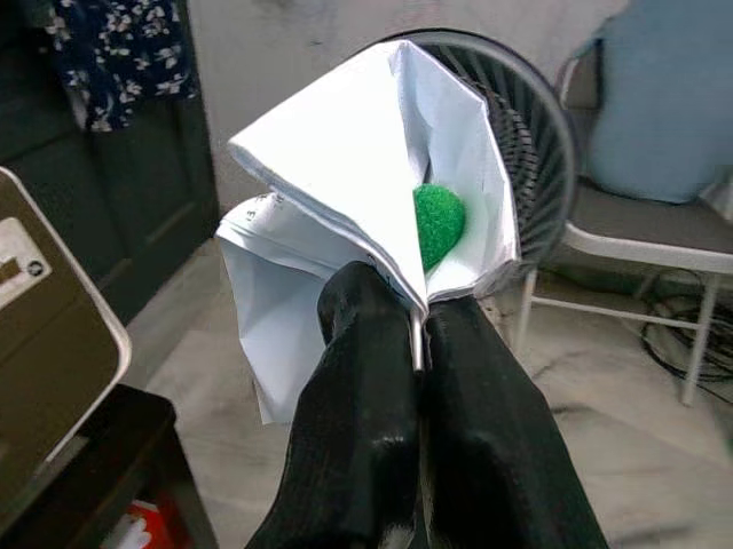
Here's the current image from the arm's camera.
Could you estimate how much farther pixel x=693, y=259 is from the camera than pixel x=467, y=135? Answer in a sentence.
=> From the viewpoint, pixel x=693, y=259 is farther than pixel x=467, y=135 by approximately 75.8 cm.
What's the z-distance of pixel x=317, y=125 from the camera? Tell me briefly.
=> The picture puts pixel x=317, y=125 at a depth of 9.1 cm.
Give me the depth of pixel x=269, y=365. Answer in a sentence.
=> The estimated depth of pixel x=269, y=365 from the camera is 12.4 cm.
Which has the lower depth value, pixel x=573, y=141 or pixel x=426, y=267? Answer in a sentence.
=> Out of pixel x=573, y=141 and pixel x=426, y=267, closest to the camera is pixel x=426, y=267.
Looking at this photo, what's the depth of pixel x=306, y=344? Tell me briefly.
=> Along the camera's viewing axis, pixel x=306, y=344 is 12.4 cm out.
